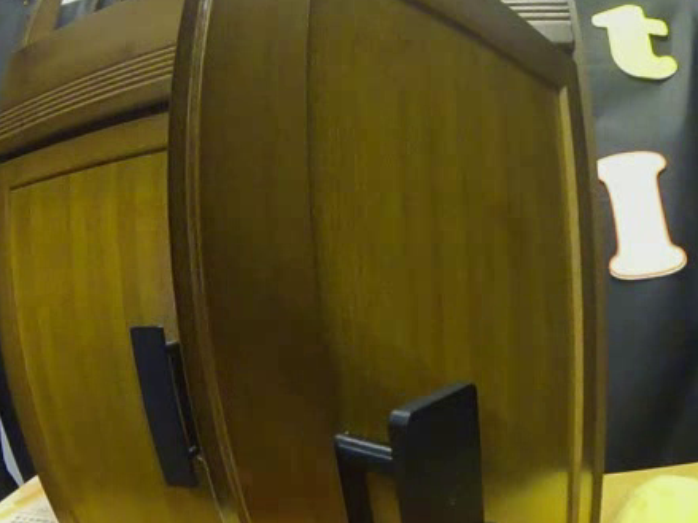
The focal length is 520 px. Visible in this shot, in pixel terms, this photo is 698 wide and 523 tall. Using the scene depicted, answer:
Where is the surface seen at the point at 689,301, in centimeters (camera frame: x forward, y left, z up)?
(98.7, -77.2, -8.8)

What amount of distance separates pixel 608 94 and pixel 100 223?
1.12 metres

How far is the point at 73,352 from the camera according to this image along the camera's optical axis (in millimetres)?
416

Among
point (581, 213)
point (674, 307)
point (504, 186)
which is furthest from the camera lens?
point (674, 307)

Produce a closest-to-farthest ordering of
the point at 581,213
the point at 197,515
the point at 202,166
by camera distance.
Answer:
the point at 202,166 → the point at 581,213 → the point at 197,515

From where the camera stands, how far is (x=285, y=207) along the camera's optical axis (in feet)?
0.48

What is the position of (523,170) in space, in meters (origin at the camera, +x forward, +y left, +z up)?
(0.262, -0.092, 0.057)

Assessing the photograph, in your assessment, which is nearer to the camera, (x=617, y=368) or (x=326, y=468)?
(x=326, y=468)

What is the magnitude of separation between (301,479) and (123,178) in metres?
0.35

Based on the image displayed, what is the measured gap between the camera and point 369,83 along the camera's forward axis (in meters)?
0.17

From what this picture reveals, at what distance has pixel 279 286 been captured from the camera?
142mm

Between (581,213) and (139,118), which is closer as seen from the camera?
(581,213)

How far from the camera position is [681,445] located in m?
0.99

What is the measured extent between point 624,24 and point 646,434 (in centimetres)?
120.9

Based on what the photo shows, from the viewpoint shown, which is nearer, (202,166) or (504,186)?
(202,166)

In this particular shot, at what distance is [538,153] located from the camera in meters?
0.28

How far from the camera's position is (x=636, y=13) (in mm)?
1078

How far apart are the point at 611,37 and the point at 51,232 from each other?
128.7 centimetres

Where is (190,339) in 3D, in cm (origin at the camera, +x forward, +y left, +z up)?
(12.8, 4.2, -2.1)

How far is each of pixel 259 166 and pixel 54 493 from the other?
52.4cm

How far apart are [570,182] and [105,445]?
46.1 cm

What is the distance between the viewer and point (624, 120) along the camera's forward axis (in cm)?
104.4

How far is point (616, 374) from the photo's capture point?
1.03 m
